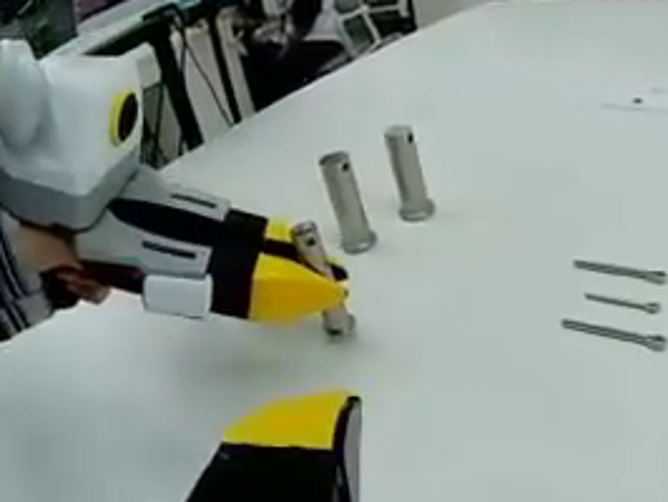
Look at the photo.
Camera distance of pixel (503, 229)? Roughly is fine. Close to 13 in.
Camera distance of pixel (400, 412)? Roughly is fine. Close to 9 in.
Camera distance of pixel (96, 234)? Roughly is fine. Close to 9 in.
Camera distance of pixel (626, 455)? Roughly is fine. Close to 7 in.
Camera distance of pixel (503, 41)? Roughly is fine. Close to 29 in.
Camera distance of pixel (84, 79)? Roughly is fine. Close to 8 in.
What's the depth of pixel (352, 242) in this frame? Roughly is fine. Pixel (352, 242) sits about 14 in away.
